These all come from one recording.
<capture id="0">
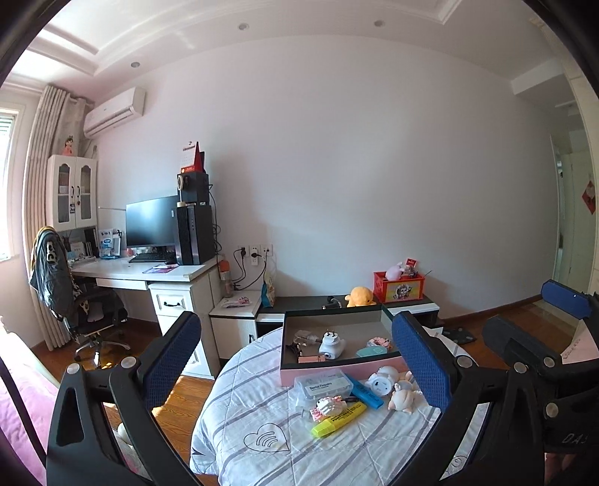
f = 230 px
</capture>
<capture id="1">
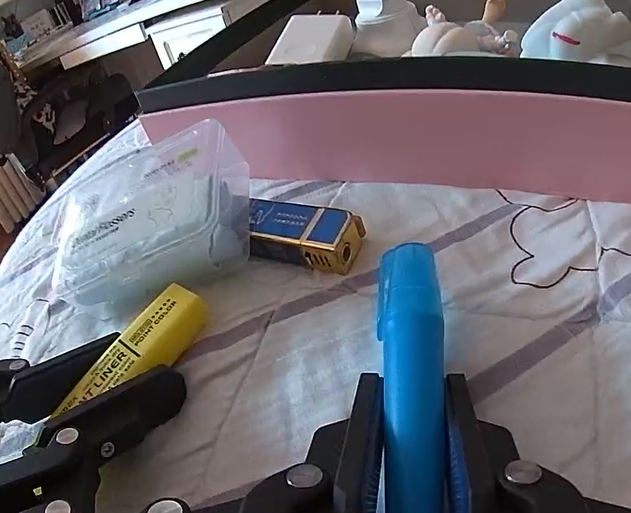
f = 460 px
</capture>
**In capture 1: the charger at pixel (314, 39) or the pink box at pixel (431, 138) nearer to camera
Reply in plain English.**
The pink box is the nearer one.

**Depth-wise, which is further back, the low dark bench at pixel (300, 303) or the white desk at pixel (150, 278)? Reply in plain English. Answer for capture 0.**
The low dark bench is the farther one.

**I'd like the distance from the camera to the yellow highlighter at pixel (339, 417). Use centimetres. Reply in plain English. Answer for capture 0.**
Approximately 28.6 cm.

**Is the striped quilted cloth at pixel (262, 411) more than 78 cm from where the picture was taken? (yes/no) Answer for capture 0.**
no

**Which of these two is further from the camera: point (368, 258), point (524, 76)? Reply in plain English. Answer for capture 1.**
I think point (368, 258).

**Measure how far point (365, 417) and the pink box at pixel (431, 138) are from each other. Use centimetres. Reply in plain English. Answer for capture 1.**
About 11.9 cm apart.

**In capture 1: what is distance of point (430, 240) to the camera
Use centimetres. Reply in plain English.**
It's 16.7 cm away.

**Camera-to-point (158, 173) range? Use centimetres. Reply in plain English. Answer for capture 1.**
Close to 16.8 cm.

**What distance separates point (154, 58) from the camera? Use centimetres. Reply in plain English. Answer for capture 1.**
198.6 cm from the camera.

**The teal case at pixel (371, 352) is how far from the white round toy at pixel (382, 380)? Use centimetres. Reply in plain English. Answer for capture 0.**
The distance is about 9.4 cm.

